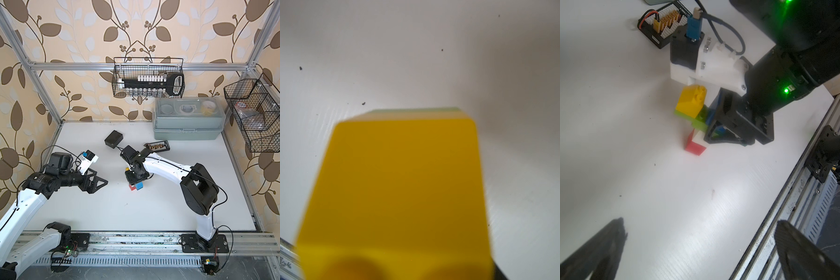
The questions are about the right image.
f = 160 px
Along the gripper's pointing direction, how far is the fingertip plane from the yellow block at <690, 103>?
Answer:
15.5 centimeters
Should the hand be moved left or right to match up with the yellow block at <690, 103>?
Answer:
left
